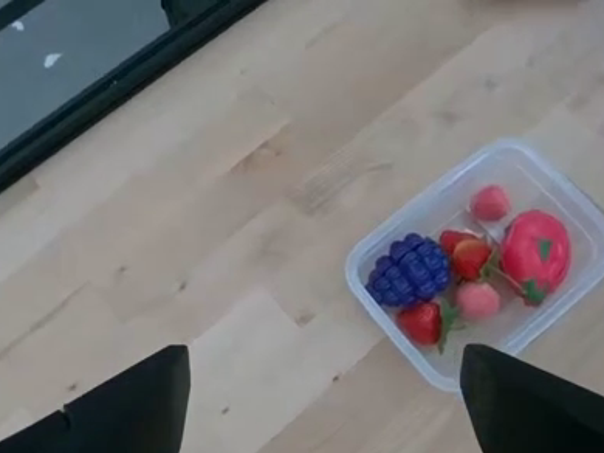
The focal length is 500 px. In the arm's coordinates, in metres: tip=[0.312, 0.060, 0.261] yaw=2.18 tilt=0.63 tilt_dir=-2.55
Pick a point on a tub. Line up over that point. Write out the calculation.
Tub: at (590, 233)
Spot straight below the gripper: (295, 412)
Offset right in the image ≈ 0.223 m
Offset up in the image ≈ 0.127 m
Image right, in the arm's axes = (cos(yaw), sin(yaw)) = (cos(2.18), sin(2.18)) = (-0.572, 0.820)
Image up, in the arm's axes = (-sin(yaw), cos(yaw)) = (-0.820, -0.572)
Move = offset right * image right + offset up * image up = 0.223 * (-0.572, 0.820) + 0.127 * (-0.820, -0.572) = (-0.232, 0.110) m
New position = tip + move = (0.312, 0.060) + (-0.232, 0.110) = (0.080, 0.170) m
Distance to move = sqrt((-0.232)^2 + 0.110^2) = 0.257 m
Already lined up (within 0.02 m)? 0.257 >= 0.02, so no
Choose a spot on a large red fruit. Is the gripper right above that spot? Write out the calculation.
Large red fruit: at (535, 253)
Spot straight below the gripper: (295, 412)
Offset right in the image ≈ 0.166 m
Offset up in the image ≈ 0.104 m
Image right, in the arm's axes = (cos(yaw), sin(yaw)) = (cos(2.18), sin(2.18)) = (-0.572, 0.820)
Image up, in the arm's axes = (-sin(yaw), cos(yaw)) = (-0.820, -0.572)
Move = offset right * image right + offset up * image up = 0.166 * (-0.572, 0.820) + 0.104 * (-0.820, -0.572) = (-0.180, 0.077) m
New position = tip + move = (0.312, 0.060) + (-0.180, 0.077) = (0.132, 0.137) m
Distance to move = sqrt((-0.180)^2 + 0.077^2) = 0.196 m
Lined up (within 0.02 m)? 0.196 >= 0.02, so no
